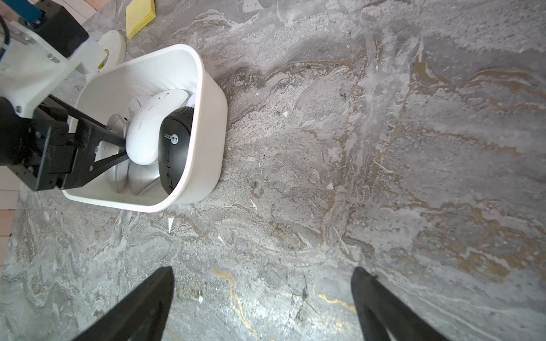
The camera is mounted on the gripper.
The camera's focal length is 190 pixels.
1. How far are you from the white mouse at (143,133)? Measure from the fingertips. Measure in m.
about 0.208 meters
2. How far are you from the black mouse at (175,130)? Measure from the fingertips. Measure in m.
about 0.155 meters
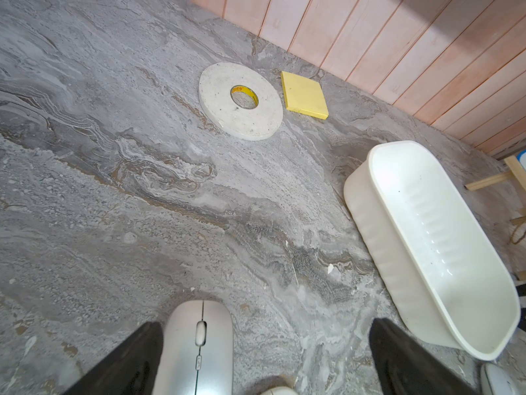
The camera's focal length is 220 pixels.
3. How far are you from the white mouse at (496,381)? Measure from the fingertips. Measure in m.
about 0.403 meters
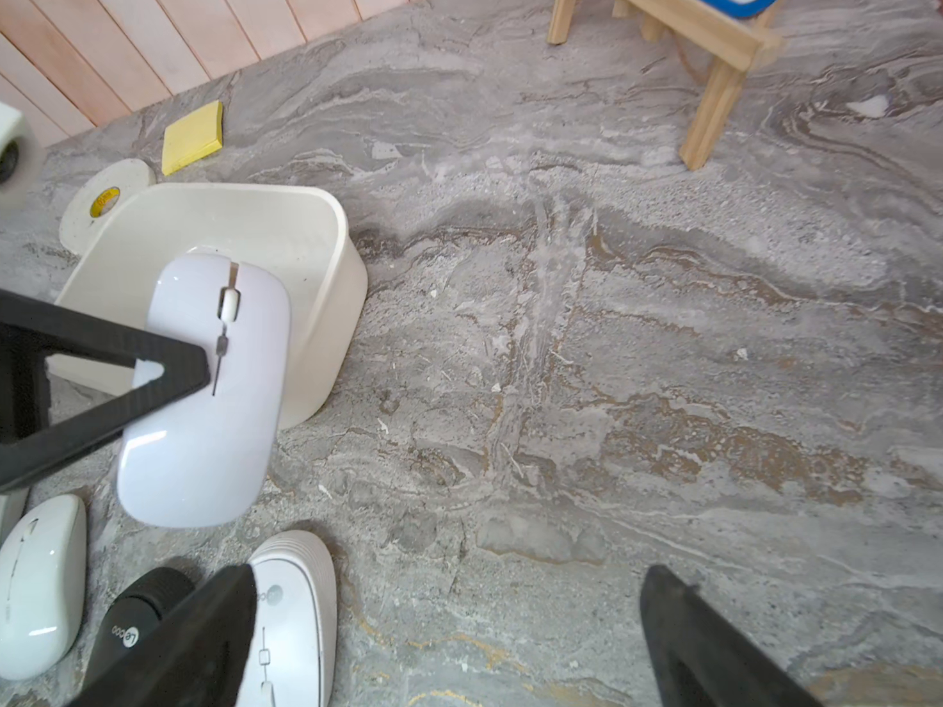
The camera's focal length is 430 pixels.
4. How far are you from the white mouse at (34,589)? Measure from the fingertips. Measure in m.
about 0.348 meters
